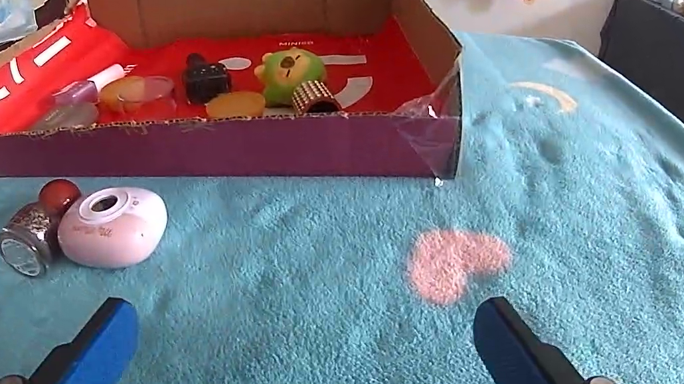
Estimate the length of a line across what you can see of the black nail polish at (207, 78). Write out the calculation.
True size ≈ 3.5 cm
Endpoints: (182, 78), (230, 78)
Size in pixels = 230 - 182 = 48 px
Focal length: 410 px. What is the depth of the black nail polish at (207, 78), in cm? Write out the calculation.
Depth = focal length · true size / size in pixels = 410 · 3.5 / 48 = 29.9 cm
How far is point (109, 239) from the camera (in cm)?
15.6
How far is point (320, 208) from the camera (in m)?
0.20
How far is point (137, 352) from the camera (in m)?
0.13
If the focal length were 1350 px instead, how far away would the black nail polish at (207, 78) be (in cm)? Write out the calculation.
Depth = focal length · true size / size in pixels = 1350 · 3.5 / 48 = 98.4 cm
